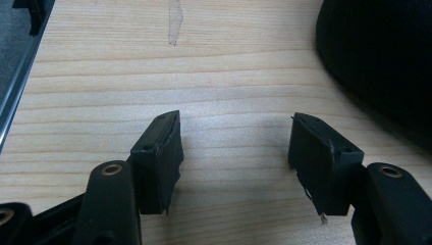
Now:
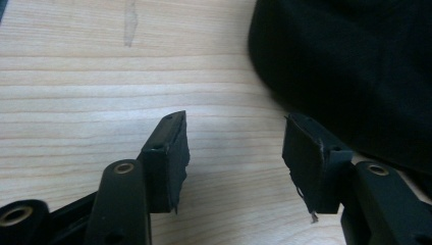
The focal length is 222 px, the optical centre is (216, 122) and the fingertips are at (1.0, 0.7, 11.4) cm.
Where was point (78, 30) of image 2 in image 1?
[120, 30]
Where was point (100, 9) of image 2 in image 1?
[143, 7]
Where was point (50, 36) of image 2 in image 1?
[92, 38]
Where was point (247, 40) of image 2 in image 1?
[313, 32]
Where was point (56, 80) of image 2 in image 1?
[96, 85]
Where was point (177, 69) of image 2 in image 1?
[229, 70]
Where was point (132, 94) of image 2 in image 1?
[178, 100]
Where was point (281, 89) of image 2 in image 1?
[355, 86]
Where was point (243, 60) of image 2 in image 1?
[308, 57]
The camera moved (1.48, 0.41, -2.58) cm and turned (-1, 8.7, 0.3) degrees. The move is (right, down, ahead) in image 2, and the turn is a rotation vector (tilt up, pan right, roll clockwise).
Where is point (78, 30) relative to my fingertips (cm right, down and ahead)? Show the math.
Match in image 1: (120, 30)
Lens distortion: small
Corrected for the turn = (120, 30) rotated by (1, -8.7, -0.3) degrees = (75, 18)
Shift in y = 18 - 30 = -12 px
Pixels from centre = 18 - 122 = -104 px
Depth = (focal length * move down - pixels from centre * move ahead) / shift = (222 * 0.41 - (-104) * (-2.58)) / (-12) = (91.02 - 268.32) / (-12) = -177.3 / (-12) = 14.8 cm
Right of the camera = (x - centre x) * depth / focal length = (78 - 216) * 14.8 / 222 = -9.2 cm
Down from the camera = (y - centre y) * depth / focal length = (30 - 122) * 14.8 / 222 = -6.1 cm
Offset = (right, down, depth) - fingertips = (-9.2, -6.1, 14.8) - (1.0, 0.7, 11.4) = (-10.2, -6.8, 3.4) cm
Would the fingertips close on that exact spot? no
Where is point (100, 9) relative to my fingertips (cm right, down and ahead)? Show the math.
Match in image 1: (143, 7)
Lens distortion: small
Corrected for the turn = (143, 7) rotated by (1, -8.7, -0.3) degrees = (102, -5)
Shift in y = -5 - 9 = -14 px
Pixels from centre = -5 - 122 = -127 px
Depth = (focal length * move down - pixels from centre * move ahead) / shift = (222 * 0.41 - (-127) * (-2.58)) / (-14) = (91.02 - 327.66) / (-14) = -236.64 / (-14) = 16.9 cm
Right of the camera = (x - centre x) * depth / focal length = (100 - 216) * 16.9 / 222 = -8.8 cm
Down from the camera = (y - centre y) * depth / focal length = (9 - 122) * 16.9 / 222 = -8.6 cm
Offset = (right, down, depth) - fingertips = (-8.8, -8.6, 16.9) - (1.0, 0.7, 11.4) = (-9.8, -9.3, 5.5) cm
Would the fingertips close on that exact spot? no
